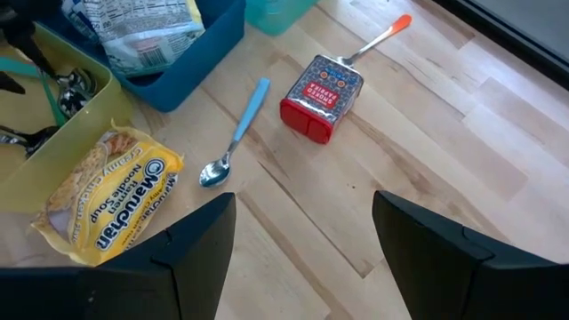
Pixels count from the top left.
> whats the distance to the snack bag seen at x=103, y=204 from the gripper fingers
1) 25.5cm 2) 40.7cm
1
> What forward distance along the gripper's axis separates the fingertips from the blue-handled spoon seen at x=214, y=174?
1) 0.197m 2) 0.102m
1
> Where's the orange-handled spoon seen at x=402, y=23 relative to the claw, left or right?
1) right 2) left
1
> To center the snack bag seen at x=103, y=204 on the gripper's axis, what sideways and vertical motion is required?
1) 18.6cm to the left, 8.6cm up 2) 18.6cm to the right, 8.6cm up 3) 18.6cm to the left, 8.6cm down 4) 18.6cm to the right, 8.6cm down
3
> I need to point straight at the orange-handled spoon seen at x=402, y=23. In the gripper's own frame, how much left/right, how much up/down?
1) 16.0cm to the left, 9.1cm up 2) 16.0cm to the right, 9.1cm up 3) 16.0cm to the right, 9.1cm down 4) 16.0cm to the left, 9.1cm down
2
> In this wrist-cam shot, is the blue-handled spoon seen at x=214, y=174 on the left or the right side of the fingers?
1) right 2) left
2
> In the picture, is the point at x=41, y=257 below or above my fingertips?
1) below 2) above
1
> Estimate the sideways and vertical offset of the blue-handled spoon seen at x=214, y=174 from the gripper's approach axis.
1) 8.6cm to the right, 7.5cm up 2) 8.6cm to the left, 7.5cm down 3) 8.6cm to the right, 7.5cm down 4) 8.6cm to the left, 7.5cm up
2
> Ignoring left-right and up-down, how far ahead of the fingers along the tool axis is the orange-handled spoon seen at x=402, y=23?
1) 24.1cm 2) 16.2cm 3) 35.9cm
3
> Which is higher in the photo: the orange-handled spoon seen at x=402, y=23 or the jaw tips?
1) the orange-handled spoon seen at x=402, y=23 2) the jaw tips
1
